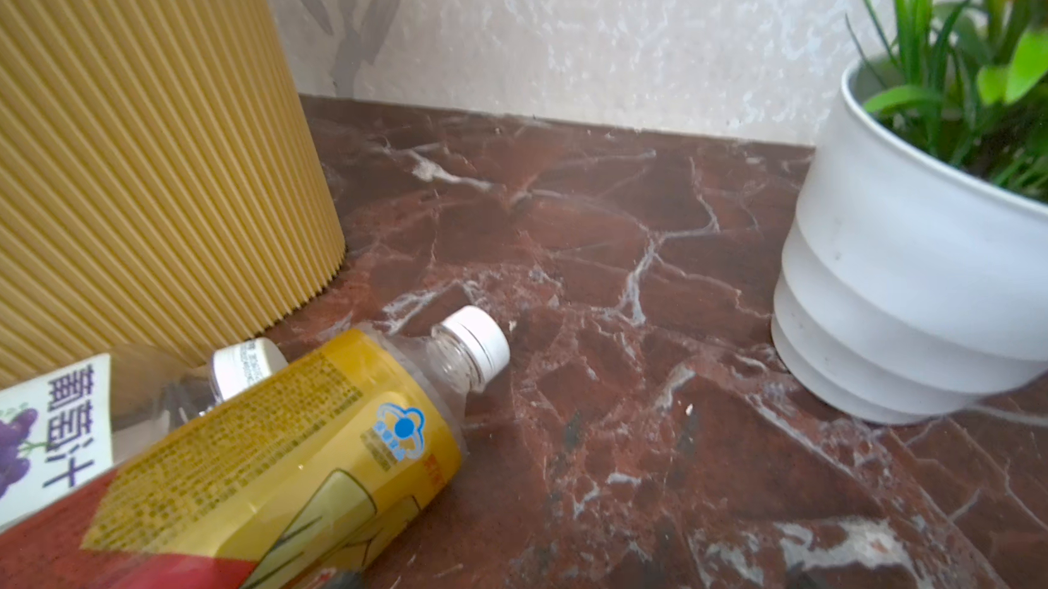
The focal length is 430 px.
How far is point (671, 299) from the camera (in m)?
0.254
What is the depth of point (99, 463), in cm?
13.8
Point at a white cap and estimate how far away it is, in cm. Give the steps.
Pixel: (467, 322)
Opposite edges: (459, 309), (502, 370)
Apparent size = sqrt((502 - 459)^2 + (370 - 309)^2) = 75 px
Physical size ≈ 2.9 cm
Distance from the camera = focal length * physical size / apparent size = 430 * 2.9 / 75 = 16.6 cm
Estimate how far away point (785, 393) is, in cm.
21.6
